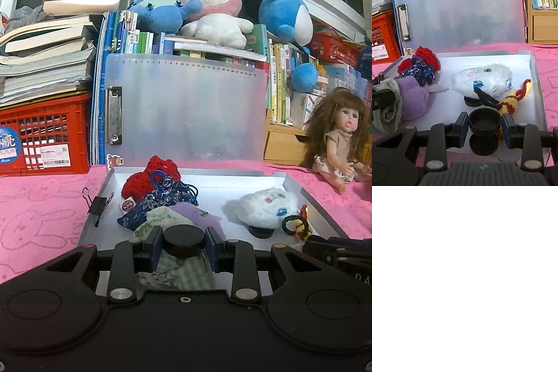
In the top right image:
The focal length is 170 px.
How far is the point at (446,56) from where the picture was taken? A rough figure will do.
34 cm

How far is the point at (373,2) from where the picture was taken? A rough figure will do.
36 cm

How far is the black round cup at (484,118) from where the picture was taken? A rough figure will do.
14 cm

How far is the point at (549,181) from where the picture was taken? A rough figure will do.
5 cm

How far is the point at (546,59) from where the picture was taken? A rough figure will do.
32 cm

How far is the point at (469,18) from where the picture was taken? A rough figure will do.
38 cm

